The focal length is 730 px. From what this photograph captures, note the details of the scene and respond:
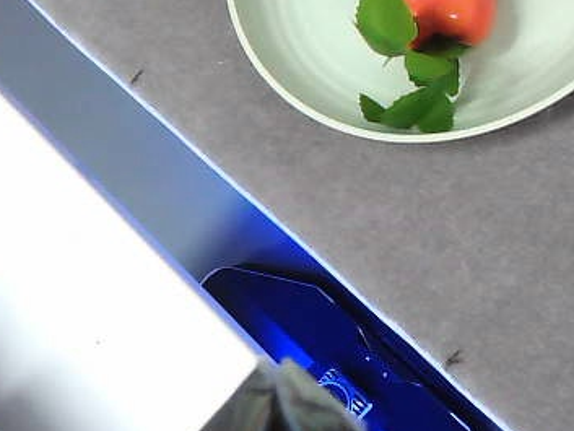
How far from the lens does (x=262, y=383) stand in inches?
4.75

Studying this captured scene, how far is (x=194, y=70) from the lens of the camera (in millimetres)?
386

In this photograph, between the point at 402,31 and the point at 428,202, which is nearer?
the point at 402,31

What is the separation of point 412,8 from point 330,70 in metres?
0.05

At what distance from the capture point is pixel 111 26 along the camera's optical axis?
0.41 m

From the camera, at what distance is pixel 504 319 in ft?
1.03

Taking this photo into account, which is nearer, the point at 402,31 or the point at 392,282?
the point at 402,31

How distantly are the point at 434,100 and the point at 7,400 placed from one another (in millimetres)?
271

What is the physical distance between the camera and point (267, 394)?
116 mm

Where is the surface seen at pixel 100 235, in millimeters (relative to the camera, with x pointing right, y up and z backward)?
(-100, -11, -392)

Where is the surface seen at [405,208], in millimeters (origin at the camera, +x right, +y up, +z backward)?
(54, 3, -336)

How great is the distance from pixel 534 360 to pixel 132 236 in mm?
208

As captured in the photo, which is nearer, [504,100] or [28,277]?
[504,100]

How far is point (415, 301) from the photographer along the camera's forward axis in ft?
1.07

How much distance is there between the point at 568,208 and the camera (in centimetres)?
31.5

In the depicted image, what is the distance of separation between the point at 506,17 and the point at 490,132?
0.178ft

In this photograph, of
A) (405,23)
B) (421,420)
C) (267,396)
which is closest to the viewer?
(267,396)

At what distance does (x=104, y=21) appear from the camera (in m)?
0.41

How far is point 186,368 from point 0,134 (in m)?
0.18

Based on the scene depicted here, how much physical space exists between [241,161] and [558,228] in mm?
151

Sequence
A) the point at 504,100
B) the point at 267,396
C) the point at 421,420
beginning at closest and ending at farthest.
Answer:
the point at 267,396 < the point at 504,100 < the point at 421,420

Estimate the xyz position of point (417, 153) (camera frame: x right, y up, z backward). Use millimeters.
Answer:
(60, 28, -340)

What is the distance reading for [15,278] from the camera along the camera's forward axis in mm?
401
